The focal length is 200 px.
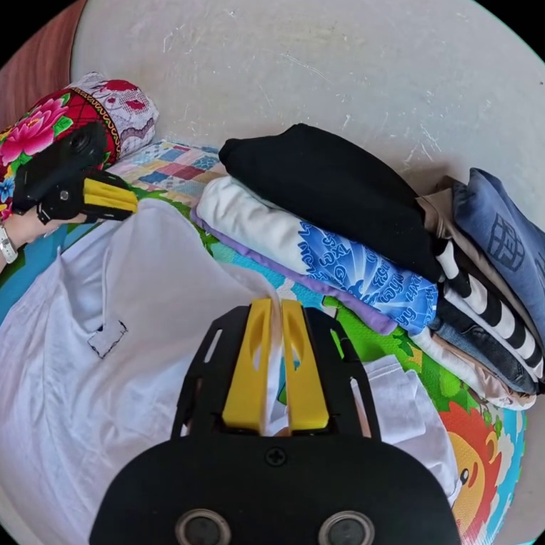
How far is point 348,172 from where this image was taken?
38.8 centimetres

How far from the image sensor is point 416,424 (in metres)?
0.252

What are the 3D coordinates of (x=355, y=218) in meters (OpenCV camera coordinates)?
(0.145, -0.098, 0.335)

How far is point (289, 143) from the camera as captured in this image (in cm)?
40.3

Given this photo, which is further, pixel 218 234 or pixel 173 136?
pixel 173 136

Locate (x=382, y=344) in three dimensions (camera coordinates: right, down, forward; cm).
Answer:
(25.2, 15.6, 39.3)

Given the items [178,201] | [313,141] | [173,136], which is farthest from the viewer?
[173,136]

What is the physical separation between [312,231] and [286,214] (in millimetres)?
60

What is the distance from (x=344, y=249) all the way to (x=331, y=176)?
151 millimetres

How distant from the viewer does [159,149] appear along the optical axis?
76.3cm

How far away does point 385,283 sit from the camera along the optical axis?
310 mm

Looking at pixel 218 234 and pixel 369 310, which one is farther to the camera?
pixel 218 234

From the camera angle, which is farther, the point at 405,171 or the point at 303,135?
the point at 405,171

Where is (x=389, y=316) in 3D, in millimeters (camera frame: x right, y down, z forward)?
(217, 74, 326)

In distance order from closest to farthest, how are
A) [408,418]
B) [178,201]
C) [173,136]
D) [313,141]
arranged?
[408,418], [313,141], [178,201], [173,136]

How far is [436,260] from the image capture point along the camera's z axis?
0.963 feet

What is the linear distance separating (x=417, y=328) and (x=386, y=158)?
0.607 metres

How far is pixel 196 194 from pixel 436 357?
0.803m

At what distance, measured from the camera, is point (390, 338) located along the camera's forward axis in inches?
16.02

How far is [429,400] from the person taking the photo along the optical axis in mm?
292

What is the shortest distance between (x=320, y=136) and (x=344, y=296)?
42.2cm

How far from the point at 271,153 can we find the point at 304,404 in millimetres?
425

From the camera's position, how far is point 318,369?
2.77 inches
